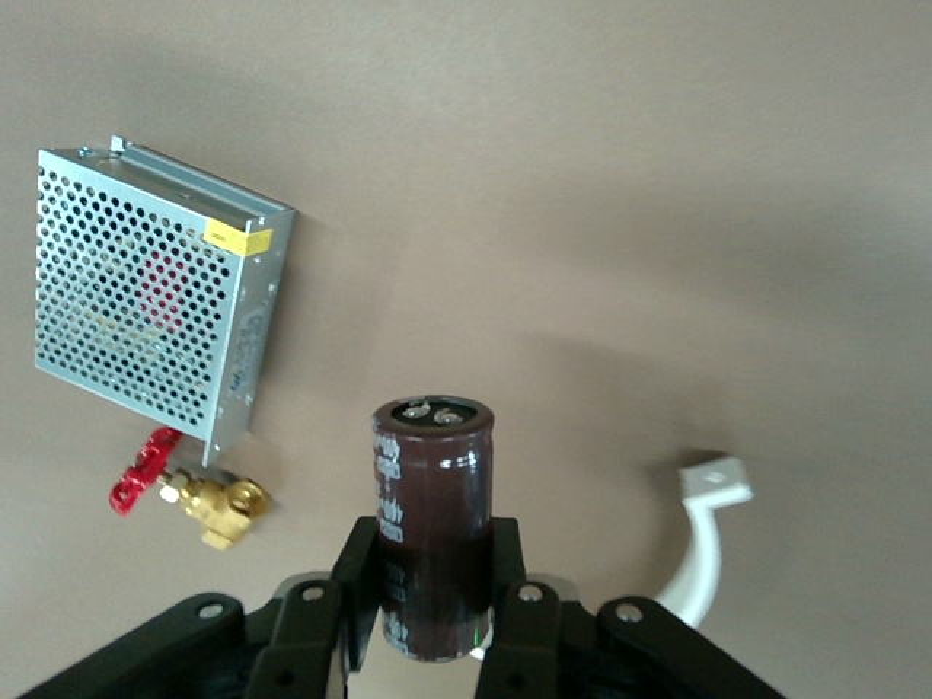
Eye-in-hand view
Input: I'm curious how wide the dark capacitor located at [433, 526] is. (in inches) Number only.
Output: 1.1
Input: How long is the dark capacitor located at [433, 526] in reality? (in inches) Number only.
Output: 2.6
